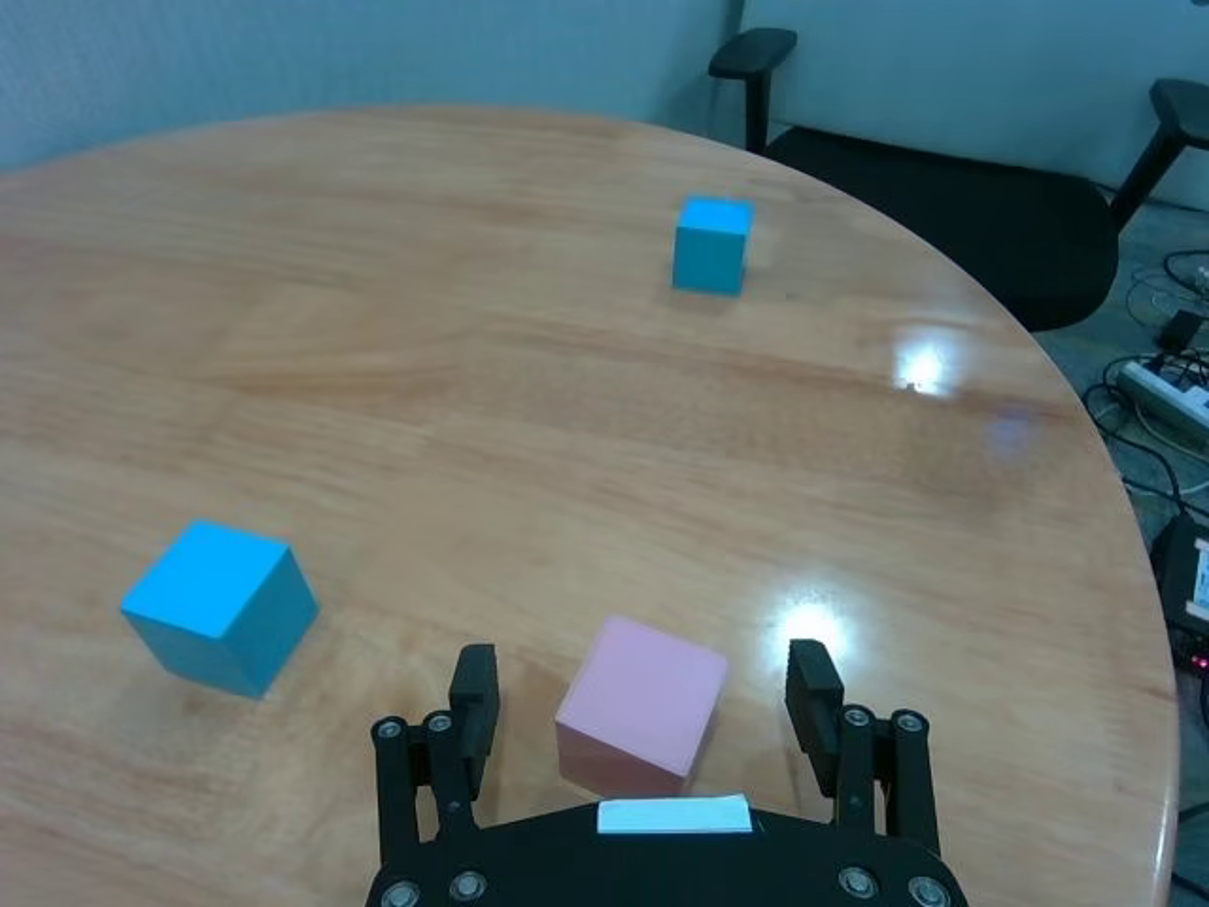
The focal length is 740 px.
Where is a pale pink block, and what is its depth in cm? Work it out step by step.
Pixel: (643, 703)
Edge pixels: (569, 689), (705, 741)
Span in the image = sqrt((705 - 569)^2 + (741 - 689)^2) = 146 px
True span: about 3.1 cm
Distance = focal length * true span / span in the image = 740 * 3.1 / 146 = 15.7 cm
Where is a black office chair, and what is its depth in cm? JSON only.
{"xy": [983, 171], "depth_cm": 117.0}
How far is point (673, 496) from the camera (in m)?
0.245
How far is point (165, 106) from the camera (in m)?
0.492
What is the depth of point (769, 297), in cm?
32.9
